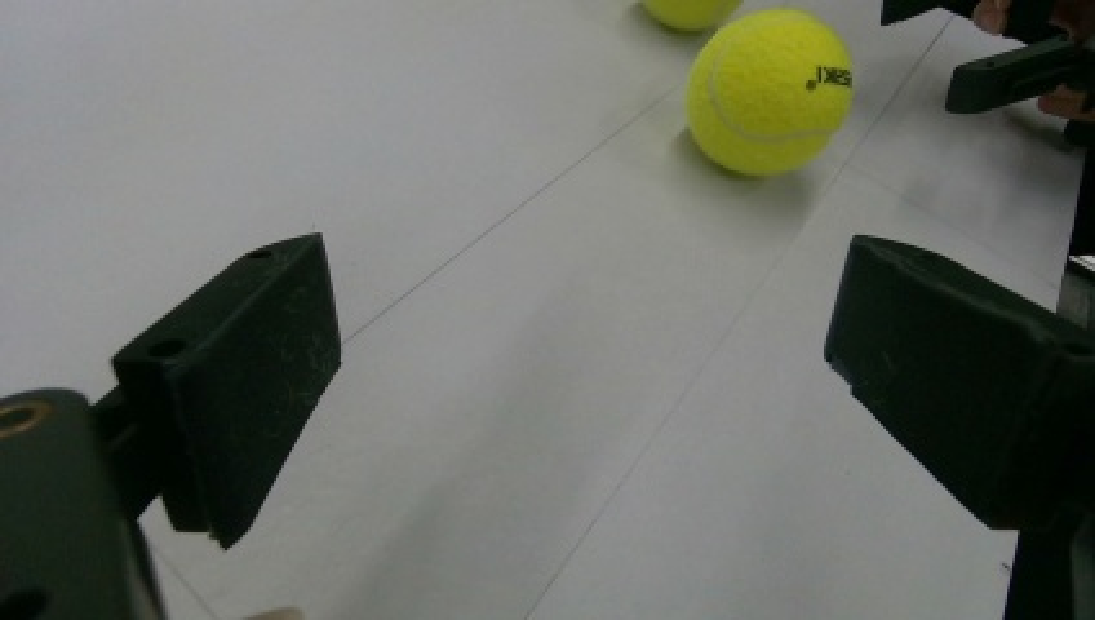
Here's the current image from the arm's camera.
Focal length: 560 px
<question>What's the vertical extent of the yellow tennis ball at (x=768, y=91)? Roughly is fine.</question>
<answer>approximately 6 cm</answer>
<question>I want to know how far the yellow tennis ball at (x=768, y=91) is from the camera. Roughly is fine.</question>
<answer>approximately 21 cm</answer>
